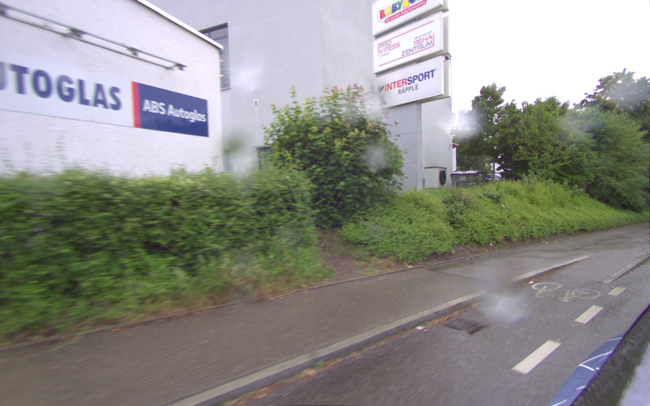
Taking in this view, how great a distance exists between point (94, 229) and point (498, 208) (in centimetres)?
1117

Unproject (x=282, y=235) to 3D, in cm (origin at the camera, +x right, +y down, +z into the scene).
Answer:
(-70, 64, 614)

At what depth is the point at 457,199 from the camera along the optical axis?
10.9 m

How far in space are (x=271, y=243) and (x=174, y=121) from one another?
4.81m

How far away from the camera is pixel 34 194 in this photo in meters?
3.54

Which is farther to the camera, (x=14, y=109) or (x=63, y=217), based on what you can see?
(x=14, y=109)

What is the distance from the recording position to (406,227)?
7.56 metres

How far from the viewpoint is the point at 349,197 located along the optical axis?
7.88 metres

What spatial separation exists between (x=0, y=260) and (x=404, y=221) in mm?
6906

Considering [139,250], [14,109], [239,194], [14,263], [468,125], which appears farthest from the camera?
[468,125]

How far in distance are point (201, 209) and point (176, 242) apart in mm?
551

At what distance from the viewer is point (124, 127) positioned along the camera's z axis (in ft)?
24.5

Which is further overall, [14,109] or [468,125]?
[468,125]

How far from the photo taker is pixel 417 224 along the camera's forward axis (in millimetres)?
7932

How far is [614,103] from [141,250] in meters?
44.6

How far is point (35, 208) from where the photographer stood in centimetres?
343

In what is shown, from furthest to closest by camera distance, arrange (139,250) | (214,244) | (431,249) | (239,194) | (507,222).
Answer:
(507,222) > (431,249) > (239,194) > (214,244) > (139,250)

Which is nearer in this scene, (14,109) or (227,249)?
(227,249)

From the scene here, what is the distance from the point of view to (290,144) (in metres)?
8.55

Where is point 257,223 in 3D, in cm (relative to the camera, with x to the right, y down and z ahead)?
(-105, 40, 563)

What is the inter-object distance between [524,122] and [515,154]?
424cm

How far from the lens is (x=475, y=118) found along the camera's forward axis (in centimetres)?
2257

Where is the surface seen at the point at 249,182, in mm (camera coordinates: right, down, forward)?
(-1198, -268, 5660)
